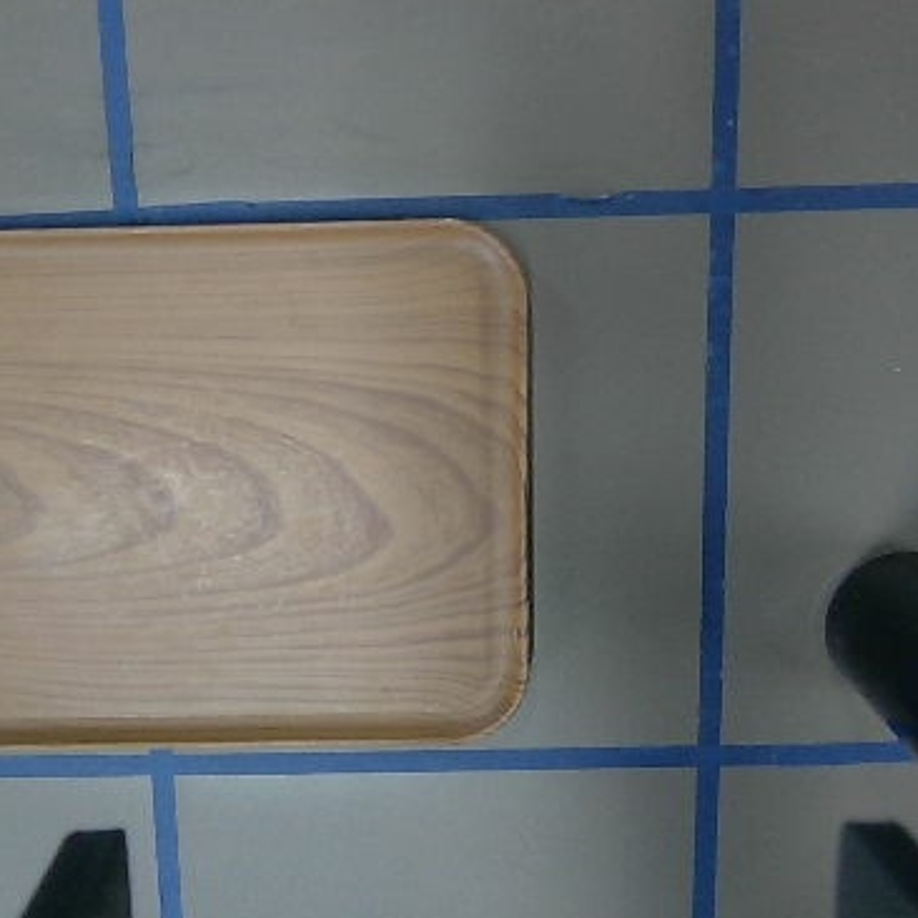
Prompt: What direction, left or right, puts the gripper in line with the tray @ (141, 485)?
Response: Left for the tray @ (141, 485).

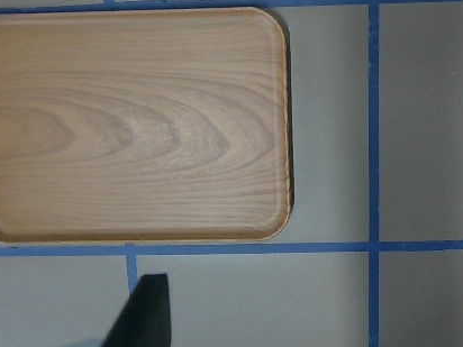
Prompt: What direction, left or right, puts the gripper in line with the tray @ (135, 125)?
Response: Left for the tray @ (135, 125).

